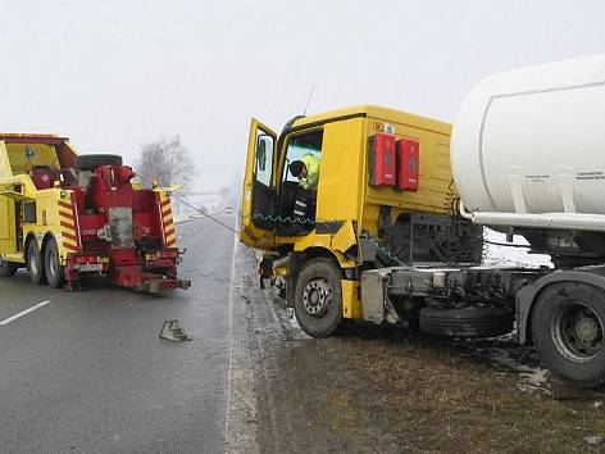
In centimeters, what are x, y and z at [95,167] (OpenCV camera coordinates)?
(-426, -123, 1357)

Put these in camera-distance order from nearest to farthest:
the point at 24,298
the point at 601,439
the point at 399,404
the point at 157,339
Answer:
the point at 601,439
the point at 399,404
the point at 157,339
the point at 24,298

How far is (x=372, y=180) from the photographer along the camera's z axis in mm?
7308

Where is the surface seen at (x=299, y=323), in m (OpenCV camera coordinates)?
(-0.04, 1.20, 8.18)

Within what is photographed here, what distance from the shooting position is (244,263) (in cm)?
1757

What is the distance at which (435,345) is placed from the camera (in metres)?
7.31

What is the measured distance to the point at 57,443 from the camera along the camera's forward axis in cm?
455

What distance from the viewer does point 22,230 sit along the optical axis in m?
14.5

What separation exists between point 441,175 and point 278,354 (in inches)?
119

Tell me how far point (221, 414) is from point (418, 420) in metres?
1.51

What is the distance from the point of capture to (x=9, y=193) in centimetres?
1412

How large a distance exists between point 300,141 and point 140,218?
5699 millimetres

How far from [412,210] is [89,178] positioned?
7.97m

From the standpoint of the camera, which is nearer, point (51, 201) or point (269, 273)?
point (269, 273)

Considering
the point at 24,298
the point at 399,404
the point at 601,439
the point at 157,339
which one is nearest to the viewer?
the point at 601,439

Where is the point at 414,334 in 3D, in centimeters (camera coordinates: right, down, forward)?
(135, 129, 795)

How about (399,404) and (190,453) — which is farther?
(399,404)

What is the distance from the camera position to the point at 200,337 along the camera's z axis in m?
8.13

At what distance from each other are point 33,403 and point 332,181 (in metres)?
3.94

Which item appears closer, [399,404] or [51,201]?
[399,404]

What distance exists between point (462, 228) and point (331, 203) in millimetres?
1836

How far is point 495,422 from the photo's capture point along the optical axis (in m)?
4.62

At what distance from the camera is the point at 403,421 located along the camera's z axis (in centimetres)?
475
